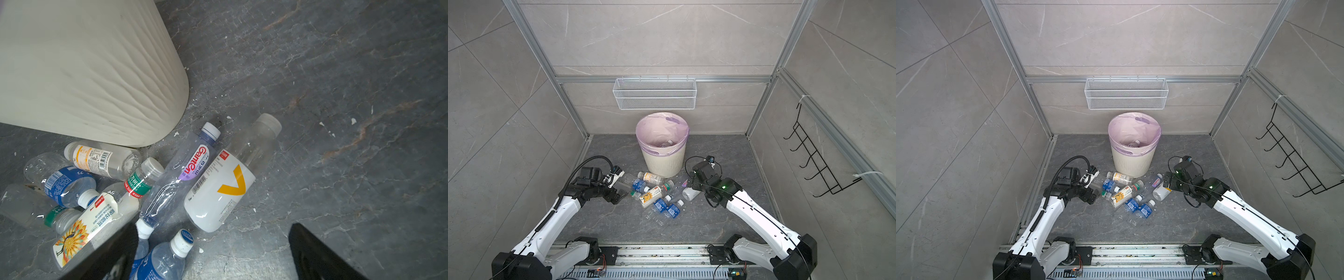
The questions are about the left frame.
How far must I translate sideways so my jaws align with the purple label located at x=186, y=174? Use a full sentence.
Lining my fingers up with the purple label located at x=186, y=174 takes a sideways move of 1.6 in left.

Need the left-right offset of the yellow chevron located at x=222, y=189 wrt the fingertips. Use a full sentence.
Compared with the fingertips, the yellow chevron located at x=222, y=189 sits off to the side by 0.5 in right.

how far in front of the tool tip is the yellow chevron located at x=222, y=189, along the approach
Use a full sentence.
Along where the gripper points, the separation between its tips and the yellow chevron located at x=222, y=189 is 4.0 in.

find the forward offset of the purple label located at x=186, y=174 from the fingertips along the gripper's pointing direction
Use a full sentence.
The remaining forward travel before the fingers are even with the purple label located at x=186, y=174 is 5.4 in.

